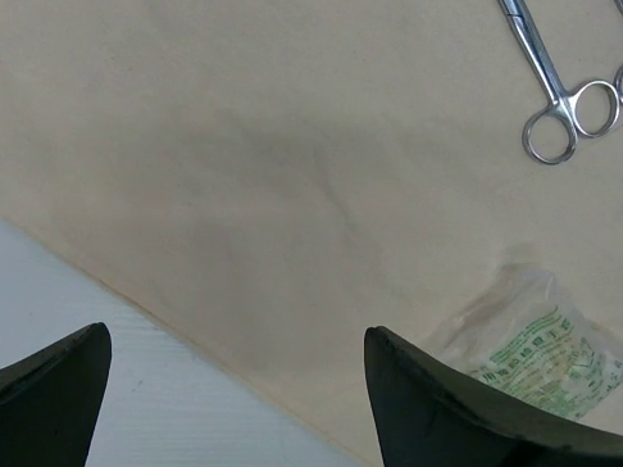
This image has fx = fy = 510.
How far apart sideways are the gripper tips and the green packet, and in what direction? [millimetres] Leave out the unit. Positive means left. -170
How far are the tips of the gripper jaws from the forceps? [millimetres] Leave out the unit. 237
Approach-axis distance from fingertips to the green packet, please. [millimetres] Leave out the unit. 69
